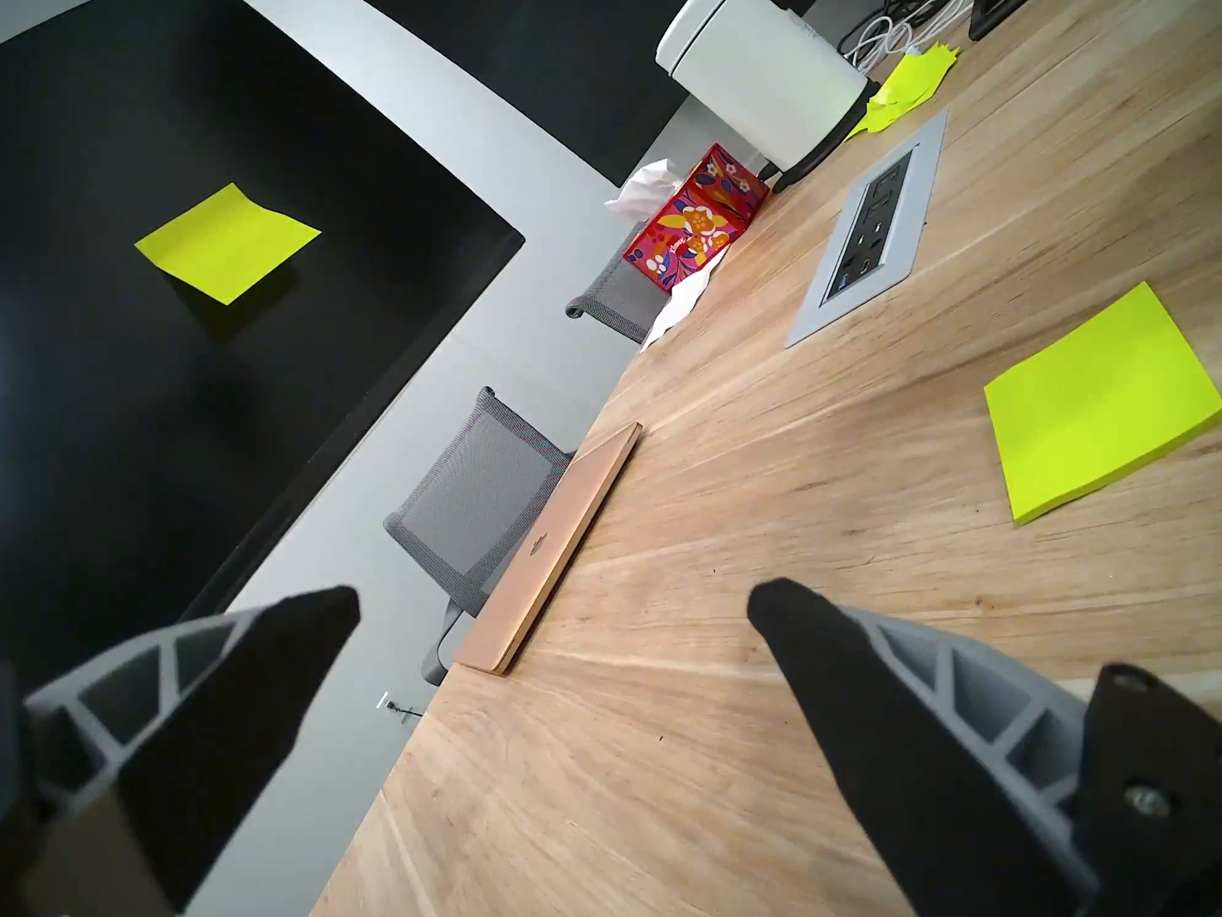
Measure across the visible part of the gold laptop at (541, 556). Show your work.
True size ≈ 30.9 cm
Endpoints: (477, 668), (612, 434)
Size in pixels = √((612 - 477)² + (668 - 434)²) = 270 px
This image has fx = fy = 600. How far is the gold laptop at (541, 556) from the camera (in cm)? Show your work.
Depth = focal length · true size / size in pixels = 600 · 30.9 / 270 = 68.7 cm
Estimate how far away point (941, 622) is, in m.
0.193
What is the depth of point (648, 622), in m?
0.376
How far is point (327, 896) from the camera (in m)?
0.554
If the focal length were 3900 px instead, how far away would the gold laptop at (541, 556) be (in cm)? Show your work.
Depth = focal length · true size / size in pixels = 3900 · 30.9 / 270 = 446.3 cm
